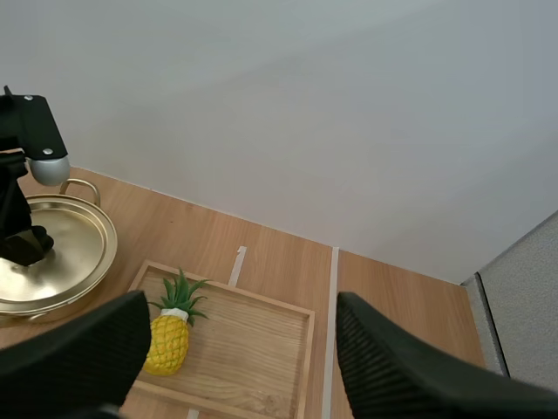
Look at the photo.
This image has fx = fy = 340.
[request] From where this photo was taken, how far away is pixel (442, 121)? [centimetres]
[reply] I'd say 41.6 centimetres.
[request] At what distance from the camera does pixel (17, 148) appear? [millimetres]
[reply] The camera is 283 millimetres from pixel (17, 148).
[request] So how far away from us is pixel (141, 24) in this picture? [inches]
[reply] I'd estimate 15.4 inches.
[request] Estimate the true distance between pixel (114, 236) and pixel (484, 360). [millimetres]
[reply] Close to 601 millimetres.
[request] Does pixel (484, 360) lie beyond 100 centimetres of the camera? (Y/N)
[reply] N
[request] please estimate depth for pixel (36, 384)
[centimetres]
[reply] Estimated at 6.4 centimetres.
